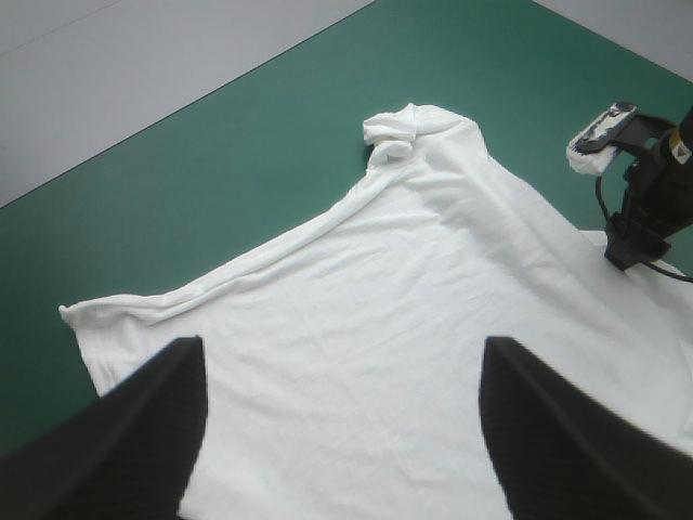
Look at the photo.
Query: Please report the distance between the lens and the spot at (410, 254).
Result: 0.576 meters.
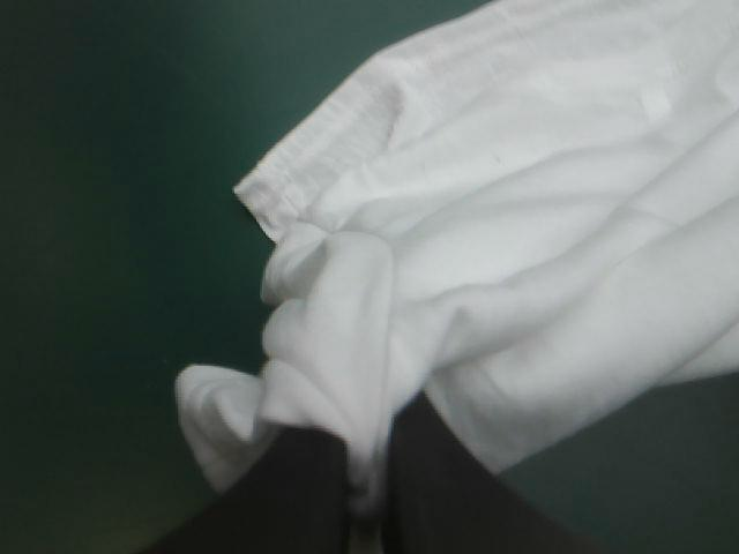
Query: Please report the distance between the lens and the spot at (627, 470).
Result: 0.261 meters.
